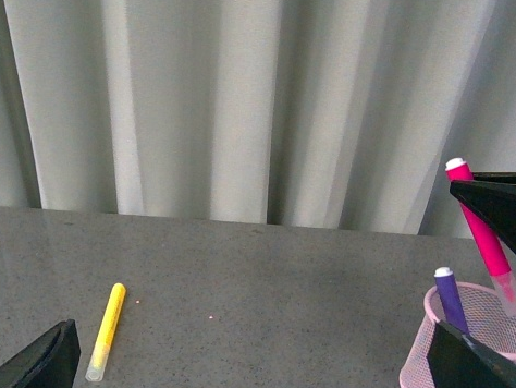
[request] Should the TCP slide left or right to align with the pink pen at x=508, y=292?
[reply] right
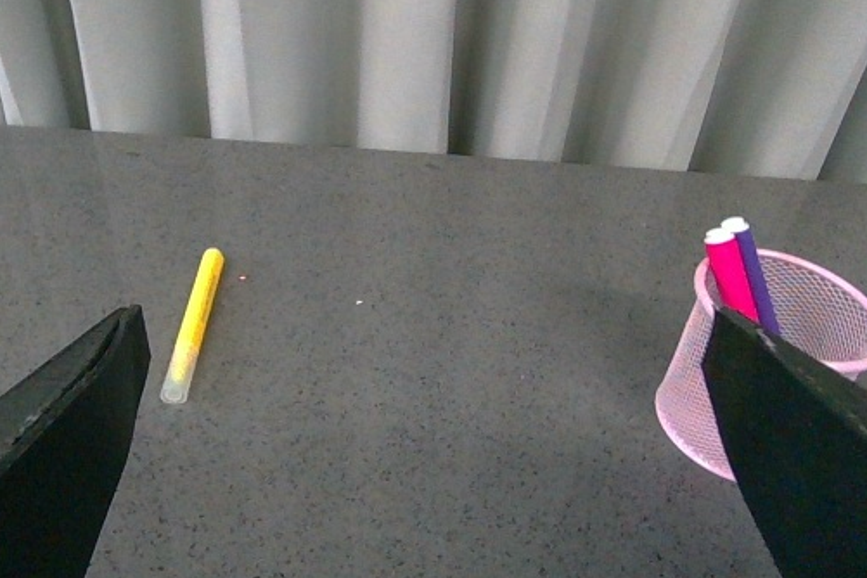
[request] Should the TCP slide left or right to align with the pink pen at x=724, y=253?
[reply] right
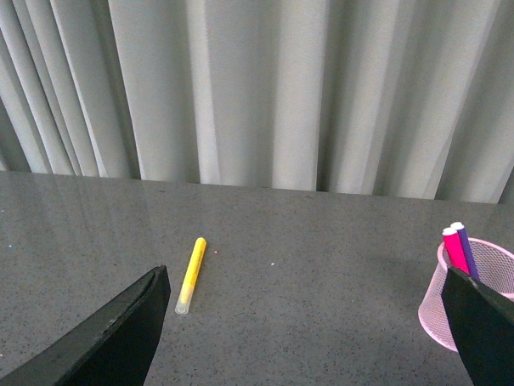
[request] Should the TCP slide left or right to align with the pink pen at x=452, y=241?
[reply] right
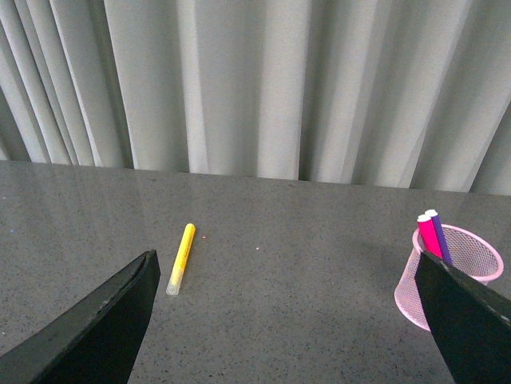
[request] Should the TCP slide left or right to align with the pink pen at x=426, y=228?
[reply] right
